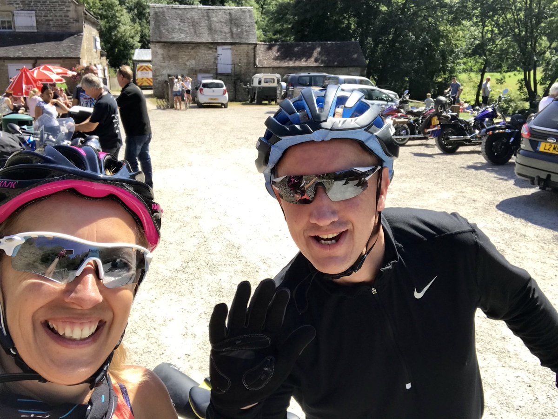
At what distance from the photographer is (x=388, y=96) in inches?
792

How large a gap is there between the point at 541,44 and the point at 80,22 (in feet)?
101

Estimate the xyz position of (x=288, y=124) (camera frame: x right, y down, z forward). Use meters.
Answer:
(0.04, -0.35, 1.86)

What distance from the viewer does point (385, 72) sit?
37.2m

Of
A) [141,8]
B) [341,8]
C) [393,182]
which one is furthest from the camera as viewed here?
[141,8]

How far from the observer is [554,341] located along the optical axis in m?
1.90

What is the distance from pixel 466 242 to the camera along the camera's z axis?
183cm

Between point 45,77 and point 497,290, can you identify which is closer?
point 497,290

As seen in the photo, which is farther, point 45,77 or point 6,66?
point 6,66

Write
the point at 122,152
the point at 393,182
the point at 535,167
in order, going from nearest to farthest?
1. the point at 535,167
2. the point at 393,182
3. the point at 122,152

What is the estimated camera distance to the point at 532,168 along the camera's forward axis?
7570mm

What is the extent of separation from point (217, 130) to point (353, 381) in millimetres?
15515

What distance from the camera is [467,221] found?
6.49 feet

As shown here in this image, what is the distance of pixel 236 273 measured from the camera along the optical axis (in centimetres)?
529

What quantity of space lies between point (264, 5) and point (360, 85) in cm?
5487

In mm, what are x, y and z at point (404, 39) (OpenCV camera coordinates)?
(9952, -13466, 36125)

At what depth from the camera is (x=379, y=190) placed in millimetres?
1876

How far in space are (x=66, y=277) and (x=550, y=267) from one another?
550 cm

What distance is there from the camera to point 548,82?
25.2 m

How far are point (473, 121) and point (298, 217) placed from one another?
12.2m

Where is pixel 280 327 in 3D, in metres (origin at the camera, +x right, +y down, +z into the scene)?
(0.01, 0.44, 1.69)

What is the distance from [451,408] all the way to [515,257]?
14.8ft

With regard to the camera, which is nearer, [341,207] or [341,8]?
[341,207]
